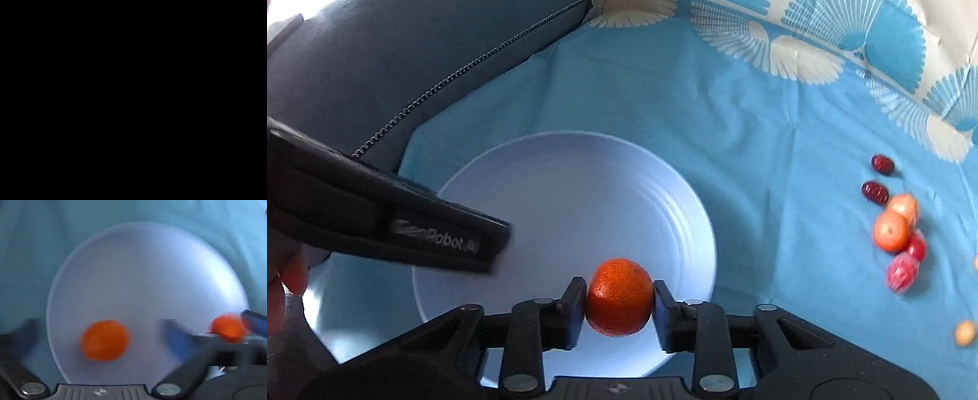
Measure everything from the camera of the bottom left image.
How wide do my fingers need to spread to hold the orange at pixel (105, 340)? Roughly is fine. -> 4 centimetres
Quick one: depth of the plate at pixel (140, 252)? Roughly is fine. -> 24 centimetres
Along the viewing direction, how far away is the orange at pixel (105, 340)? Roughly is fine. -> 18 centimetres
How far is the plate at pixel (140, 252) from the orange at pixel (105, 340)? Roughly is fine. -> 10 centimetres
